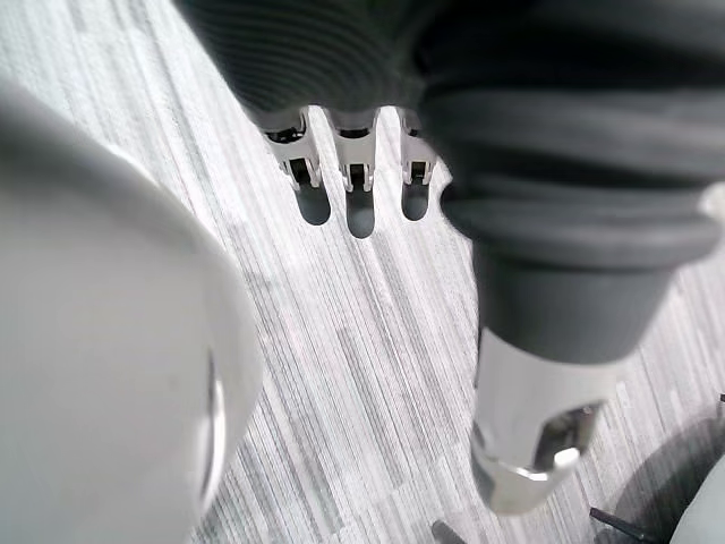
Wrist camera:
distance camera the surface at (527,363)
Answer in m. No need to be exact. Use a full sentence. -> Relative to the camera, the surface at (527,363) sits at a depth of 0.06 m.
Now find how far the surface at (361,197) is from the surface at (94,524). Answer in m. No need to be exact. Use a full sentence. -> The Euclidean distance from the surface at (94,524) to the surface at (361,197) measures 0.24 m.
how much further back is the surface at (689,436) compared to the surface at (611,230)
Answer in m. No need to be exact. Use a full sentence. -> The surface at (689,436) is farther from the camera than the surface at (611,230) by 0.92 m.
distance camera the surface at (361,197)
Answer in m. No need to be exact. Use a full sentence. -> The camera sees the surface at (361,197) at a depth of 0.16 m.
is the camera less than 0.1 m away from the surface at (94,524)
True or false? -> false
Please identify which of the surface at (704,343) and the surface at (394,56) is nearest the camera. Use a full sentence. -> Depth-wise, of the surface at (704,343) and the surface at (394,56), the nearer is the surface at (394,56).
